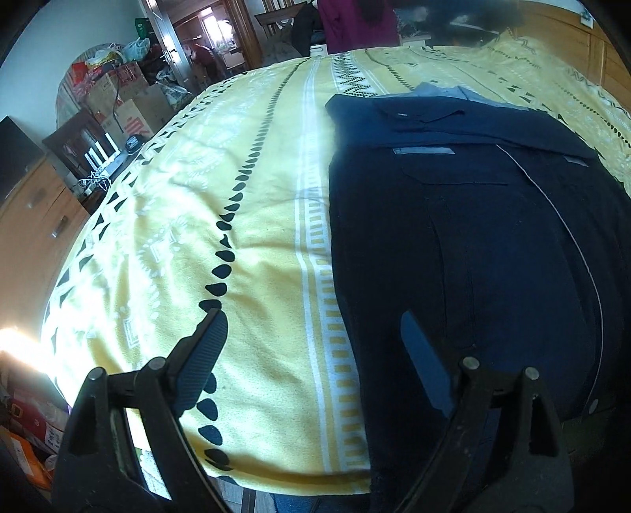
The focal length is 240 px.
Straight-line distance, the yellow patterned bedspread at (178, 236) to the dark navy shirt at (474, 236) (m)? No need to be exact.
0.27 m.
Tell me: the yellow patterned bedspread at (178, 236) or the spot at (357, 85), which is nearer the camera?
The yellow patterned bedspread at (178, 236).
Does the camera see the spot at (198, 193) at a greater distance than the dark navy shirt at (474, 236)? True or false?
True.
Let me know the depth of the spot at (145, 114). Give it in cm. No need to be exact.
104 cm.
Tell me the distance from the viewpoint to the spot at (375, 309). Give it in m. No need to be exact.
0.14 m.
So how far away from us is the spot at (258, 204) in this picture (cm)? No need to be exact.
22 cm.
